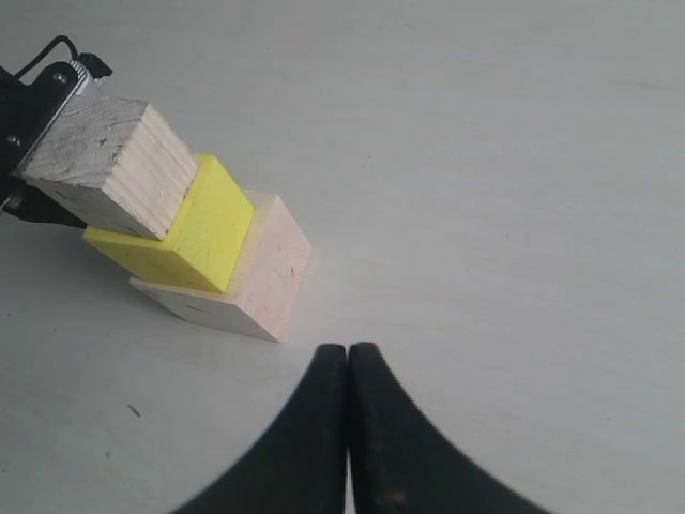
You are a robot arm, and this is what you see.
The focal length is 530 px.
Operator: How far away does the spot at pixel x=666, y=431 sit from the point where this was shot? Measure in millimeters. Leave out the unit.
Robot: 303
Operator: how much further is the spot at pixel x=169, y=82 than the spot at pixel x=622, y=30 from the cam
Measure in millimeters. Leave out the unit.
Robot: 115
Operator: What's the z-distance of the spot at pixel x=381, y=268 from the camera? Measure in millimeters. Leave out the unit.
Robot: 395
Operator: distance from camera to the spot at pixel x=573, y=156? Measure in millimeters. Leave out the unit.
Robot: 400
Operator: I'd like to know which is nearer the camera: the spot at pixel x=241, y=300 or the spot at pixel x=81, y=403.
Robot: spot at pixel x=241, y=300
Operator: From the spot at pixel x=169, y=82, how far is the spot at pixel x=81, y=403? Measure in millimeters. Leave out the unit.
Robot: 326
